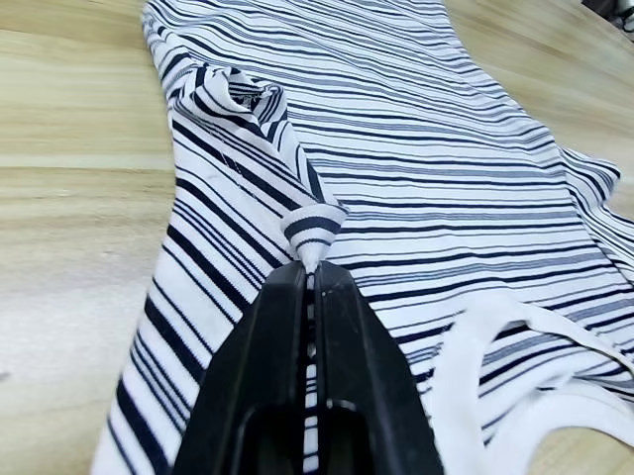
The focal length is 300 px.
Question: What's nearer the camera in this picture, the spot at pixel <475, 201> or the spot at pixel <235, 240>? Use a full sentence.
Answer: Of the spot at pixel <475, 201> and the spot at pixel <235, 240>, nearest the camera position is the spot at pixel <235, 240>.

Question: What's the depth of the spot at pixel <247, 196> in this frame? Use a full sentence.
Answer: The spot at pixel <247, 196> lies at roughly 0.125 m from the camera.

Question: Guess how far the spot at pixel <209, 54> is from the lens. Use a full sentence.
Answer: Relative to the camera, the spot at pixel <209, 54> sits at a depth of 0.170 m.

